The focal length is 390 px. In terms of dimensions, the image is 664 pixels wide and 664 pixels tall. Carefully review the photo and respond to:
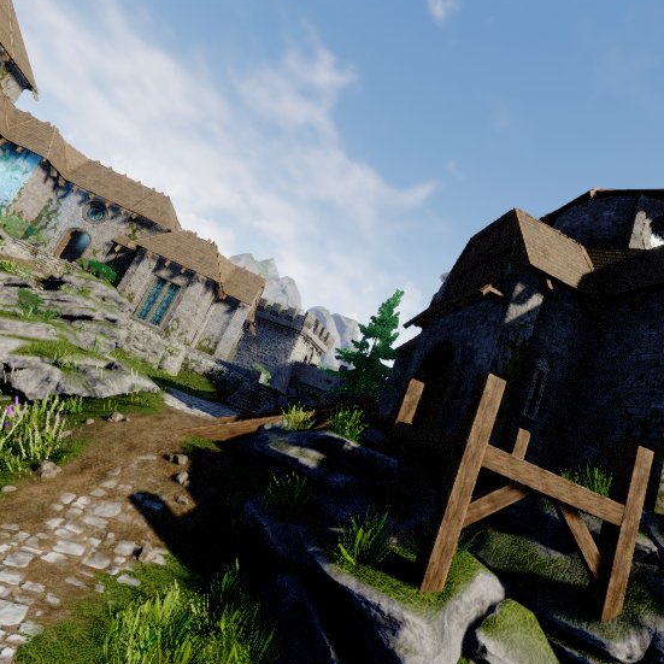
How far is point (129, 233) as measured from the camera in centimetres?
3285

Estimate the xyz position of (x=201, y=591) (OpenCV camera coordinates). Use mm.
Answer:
(-2052, 4102, 6193)

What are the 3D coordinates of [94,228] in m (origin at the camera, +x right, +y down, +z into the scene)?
(-19.37, -8.48, 32.27)

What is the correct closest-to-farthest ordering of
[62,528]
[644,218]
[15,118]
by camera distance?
[62,528] → [644,218] → [15,118]

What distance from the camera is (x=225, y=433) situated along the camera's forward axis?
10705mm

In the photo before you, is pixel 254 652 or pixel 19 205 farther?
pixel 19 205

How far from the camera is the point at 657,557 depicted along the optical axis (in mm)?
6421

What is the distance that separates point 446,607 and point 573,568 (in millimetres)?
3127

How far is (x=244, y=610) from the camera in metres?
5.66

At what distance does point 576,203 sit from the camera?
16.0 metres

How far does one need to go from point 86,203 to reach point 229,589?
35249 millimetres

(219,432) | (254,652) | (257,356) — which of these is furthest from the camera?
(257,356)

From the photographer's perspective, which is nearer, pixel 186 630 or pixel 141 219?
pixel 186 630

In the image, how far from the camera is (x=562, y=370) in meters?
11.6

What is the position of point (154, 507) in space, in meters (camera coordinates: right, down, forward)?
(-3.48, 3.47, 7.75)

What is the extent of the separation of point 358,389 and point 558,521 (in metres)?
16.8

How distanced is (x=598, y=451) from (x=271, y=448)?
854 centimetres

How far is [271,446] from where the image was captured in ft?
27.1

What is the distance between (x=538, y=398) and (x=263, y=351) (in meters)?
46.8

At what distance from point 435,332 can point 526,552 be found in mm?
9888

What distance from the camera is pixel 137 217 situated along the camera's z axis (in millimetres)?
33176

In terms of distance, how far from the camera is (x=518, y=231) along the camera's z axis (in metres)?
12.8
